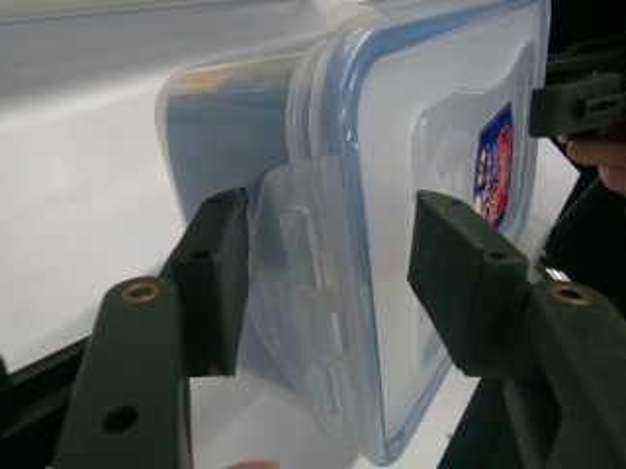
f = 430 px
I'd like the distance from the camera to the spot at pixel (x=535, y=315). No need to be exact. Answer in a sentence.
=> The spot at pixel (x=535, y=315) lies at roughly 7 cm from the camera.
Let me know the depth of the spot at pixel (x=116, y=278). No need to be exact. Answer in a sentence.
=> The camera sees the spot at pixel (x=116, y=278) at a depth of 18 cm.
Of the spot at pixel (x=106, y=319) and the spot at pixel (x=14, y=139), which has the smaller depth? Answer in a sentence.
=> When the spot at pixel (x=106, y=319) and the spot at pixel (x=14, y=139) are compared by distance to the camera, the closer is the spot at pixel (x=106, y=319).
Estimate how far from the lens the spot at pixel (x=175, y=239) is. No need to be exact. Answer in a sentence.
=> The distance between the lens and the spot at pixel (x=175, y=239) is 20 cm.
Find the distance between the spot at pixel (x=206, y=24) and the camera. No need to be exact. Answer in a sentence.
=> The camera is separated from the spot at pixel (x=206, y=24) by 28 cm.
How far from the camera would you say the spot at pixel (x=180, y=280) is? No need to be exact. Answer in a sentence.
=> In this image, the depth of the spot at pixel (x=180, y=280) is roughly 8 cm.
